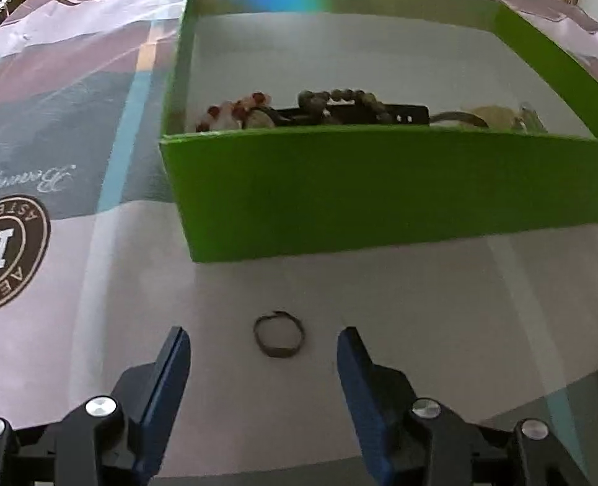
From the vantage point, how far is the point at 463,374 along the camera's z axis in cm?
15.0

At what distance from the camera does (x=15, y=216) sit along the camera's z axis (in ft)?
0.587

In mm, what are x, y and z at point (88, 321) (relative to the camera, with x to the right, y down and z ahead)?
(-93, 36, 149)

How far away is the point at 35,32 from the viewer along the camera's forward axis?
0.344m

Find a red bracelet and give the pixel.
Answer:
(237, 109)

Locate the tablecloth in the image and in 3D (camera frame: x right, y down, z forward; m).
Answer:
(14, 372), at (-0.126, 0.060, 0.129)

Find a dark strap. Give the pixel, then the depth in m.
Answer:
(386, 115), 0.209 m

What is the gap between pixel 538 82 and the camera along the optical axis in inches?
9.96

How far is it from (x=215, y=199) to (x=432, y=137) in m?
0.083

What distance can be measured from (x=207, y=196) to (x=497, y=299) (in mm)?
146

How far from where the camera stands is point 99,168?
0.671ft

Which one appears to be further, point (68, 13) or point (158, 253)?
point (68, 13)

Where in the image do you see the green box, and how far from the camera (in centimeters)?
(392,193), 15.1 centimeters

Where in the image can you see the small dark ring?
(279, 335)

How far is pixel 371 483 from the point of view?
122 millimetres

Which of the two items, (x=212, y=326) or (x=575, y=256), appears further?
(x=575, y=256)

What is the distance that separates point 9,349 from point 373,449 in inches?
6.38

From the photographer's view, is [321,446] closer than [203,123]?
Yes

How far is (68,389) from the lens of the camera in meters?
0.130

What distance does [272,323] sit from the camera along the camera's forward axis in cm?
15.8

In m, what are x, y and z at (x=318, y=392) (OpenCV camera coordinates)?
(0.009, 0.059, 0.142)

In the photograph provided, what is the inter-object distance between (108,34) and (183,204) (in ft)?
1.042
